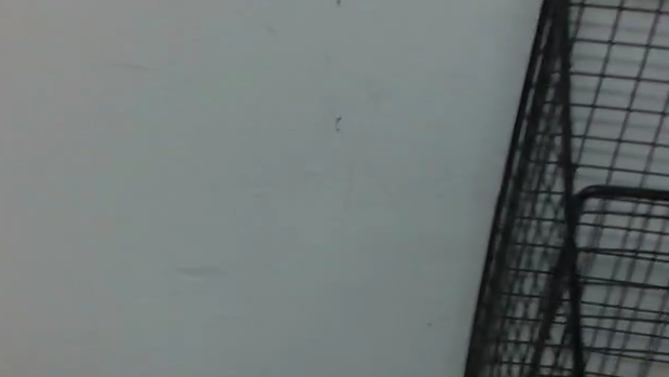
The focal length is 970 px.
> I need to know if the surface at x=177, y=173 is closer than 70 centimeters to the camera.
yes
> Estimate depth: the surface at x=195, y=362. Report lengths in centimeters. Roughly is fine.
46 centimeters
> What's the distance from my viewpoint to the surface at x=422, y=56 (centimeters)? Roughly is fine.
37 centimeters
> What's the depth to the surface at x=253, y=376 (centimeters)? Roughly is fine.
47 centimeters
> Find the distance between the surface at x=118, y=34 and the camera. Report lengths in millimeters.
372 millimeters
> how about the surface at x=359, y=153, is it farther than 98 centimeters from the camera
no
